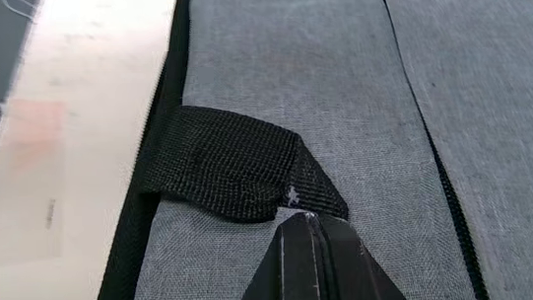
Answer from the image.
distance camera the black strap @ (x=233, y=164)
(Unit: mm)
It's roughly 103 millimeters from the lens.

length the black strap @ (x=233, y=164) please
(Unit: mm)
Best guess, 55 millimeters.

